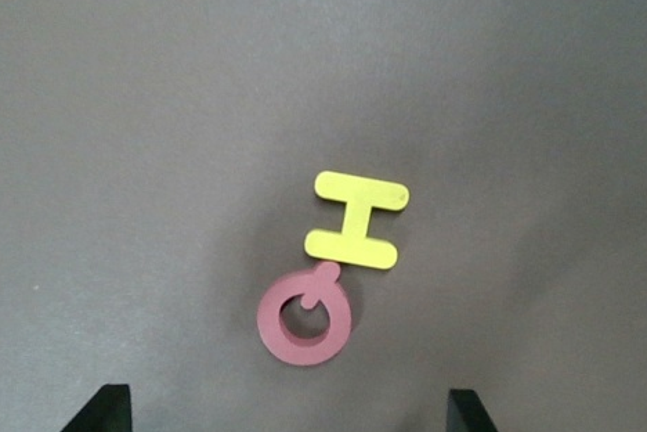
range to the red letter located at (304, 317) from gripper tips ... 0.037m
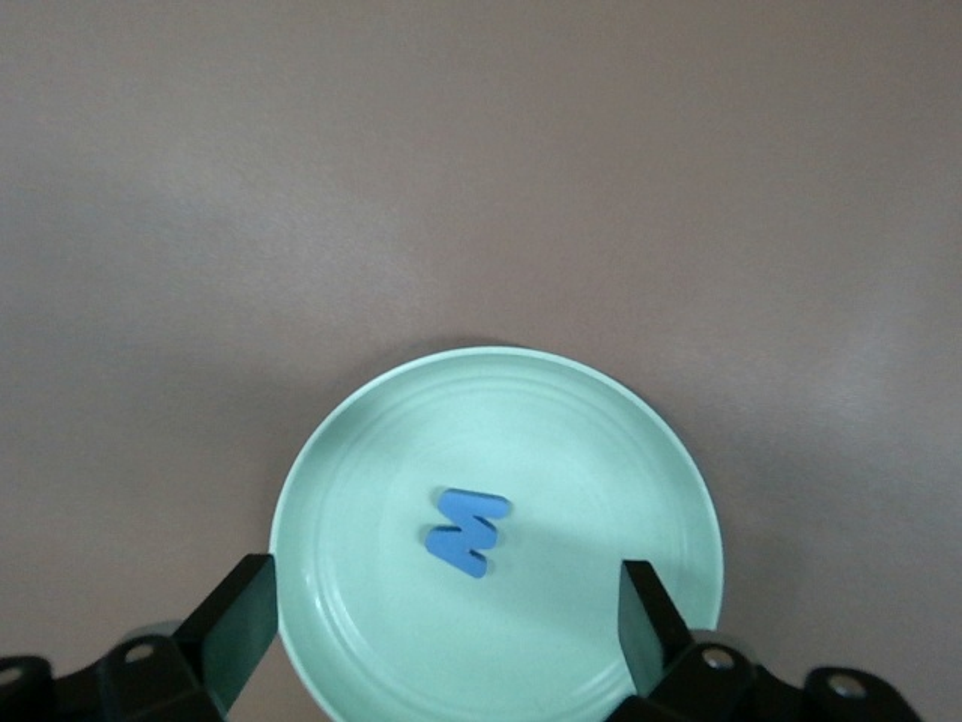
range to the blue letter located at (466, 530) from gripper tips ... 0.110m
